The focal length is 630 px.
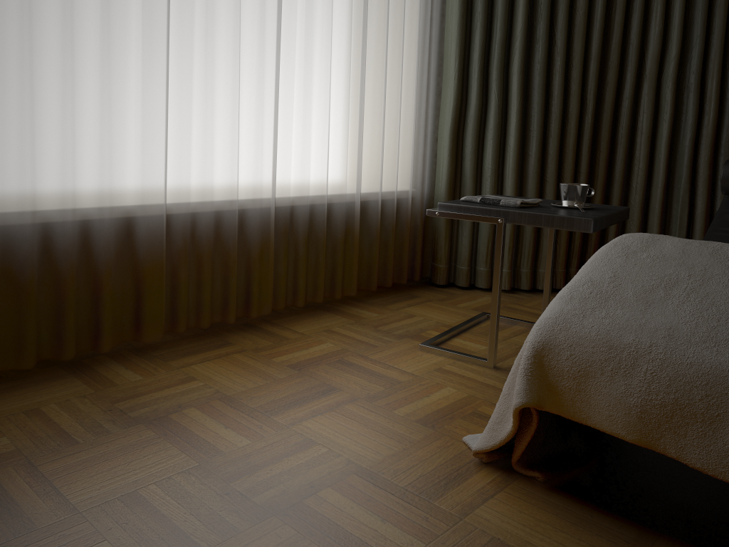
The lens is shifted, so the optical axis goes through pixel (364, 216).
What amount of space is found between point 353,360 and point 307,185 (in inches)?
29.3

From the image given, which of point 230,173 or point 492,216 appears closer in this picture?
point 492,216

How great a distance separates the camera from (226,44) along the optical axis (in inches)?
85.2

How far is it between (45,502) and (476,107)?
235cm

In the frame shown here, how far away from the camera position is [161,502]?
4.06 feet

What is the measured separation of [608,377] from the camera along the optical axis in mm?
1216

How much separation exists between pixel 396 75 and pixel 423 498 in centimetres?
193

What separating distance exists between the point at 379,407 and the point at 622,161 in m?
2.02

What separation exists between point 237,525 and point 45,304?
1.01 m

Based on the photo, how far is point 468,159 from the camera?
3.02m

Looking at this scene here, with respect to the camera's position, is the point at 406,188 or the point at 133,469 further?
the point at 406,188

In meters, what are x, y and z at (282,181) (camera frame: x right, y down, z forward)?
(-0.31, -0.14, 2.42)

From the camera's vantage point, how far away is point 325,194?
8.35 ft

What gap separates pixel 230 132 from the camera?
2.19 meters

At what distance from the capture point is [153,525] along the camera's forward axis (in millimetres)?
1164

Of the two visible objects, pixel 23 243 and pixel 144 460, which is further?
pixel 23 243

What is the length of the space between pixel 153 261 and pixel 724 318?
159cm

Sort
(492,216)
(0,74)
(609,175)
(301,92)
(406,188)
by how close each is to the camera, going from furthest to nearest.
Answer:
(609,175)
(406,188)
(301,92)
(492,216)
(0,74)

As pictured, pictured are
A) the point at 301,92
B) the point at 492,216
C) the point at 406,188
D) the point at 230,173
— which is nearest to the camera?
the point at 492,216

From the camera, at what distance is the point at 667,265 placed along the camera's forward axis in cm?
141

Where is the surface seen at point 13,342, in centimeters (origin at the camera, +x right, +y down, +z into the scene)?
(-98, 35, 175)

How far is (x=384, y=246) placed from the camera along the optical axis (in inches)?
114

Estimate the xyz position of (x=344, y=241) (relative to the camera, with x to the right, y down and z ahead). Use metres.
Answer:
(-0.08, 0.11, 2.68)
